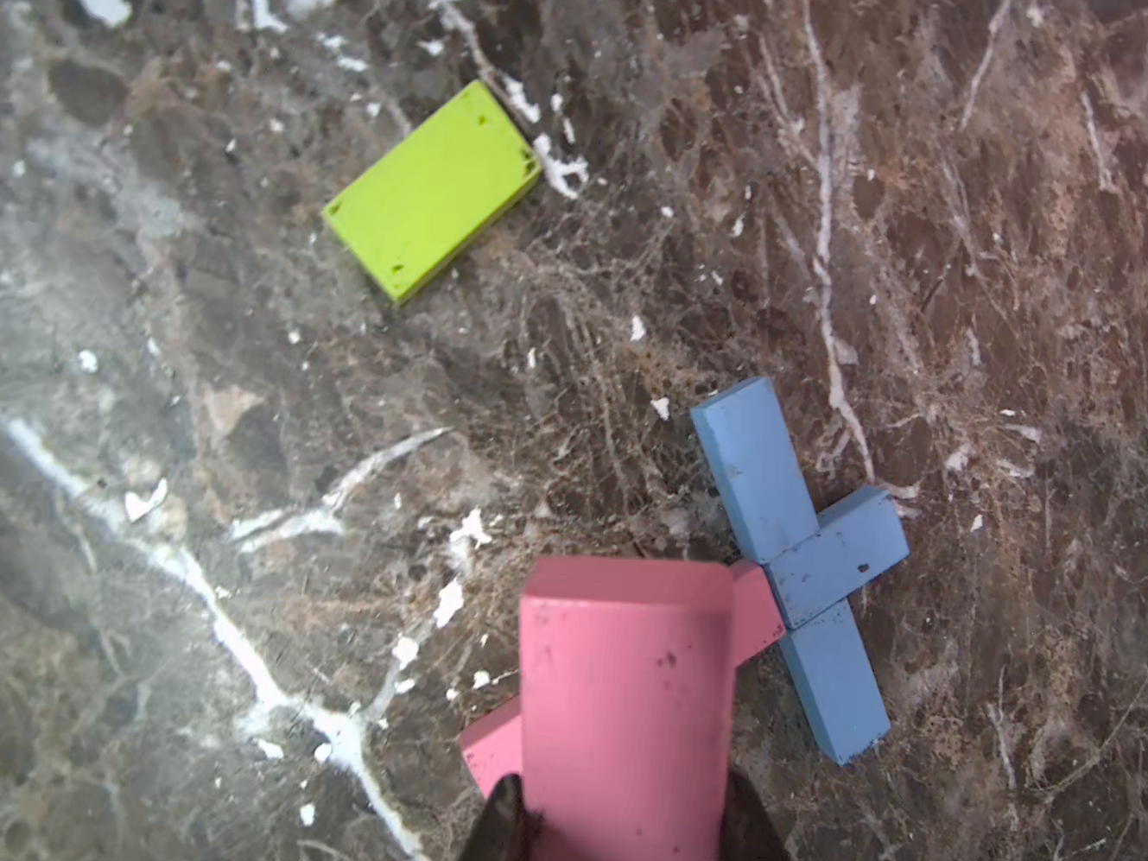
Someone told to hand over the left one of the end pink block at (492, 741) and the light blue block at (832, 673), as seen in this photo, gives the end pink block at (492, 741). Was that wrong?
no

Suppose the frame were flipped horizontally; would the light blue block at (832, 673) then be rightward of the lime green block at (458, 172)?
no

